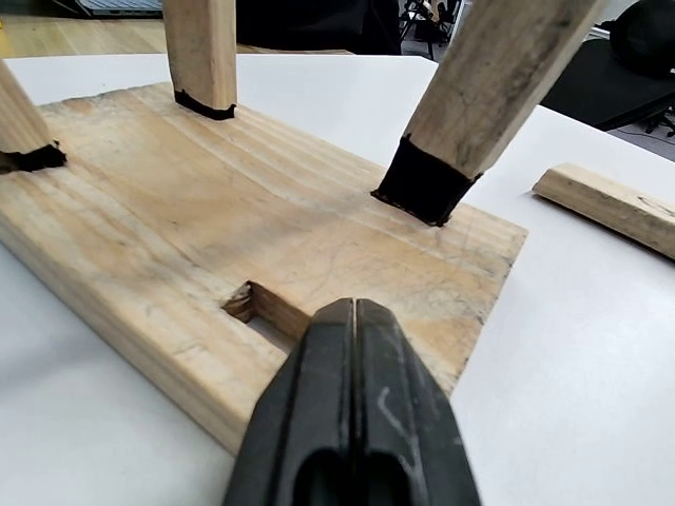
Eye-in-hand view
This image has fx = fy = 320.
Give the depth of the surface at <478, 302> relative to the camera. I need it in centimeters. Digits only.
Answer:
11.4
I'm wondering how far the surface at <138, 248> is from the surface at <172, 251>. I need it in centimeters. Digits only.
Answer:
1.0
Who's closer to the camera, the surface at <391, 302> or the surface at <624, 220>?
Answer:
surface at <391, 302>
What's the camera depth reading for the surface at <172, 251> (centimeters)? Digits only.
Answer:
10.5
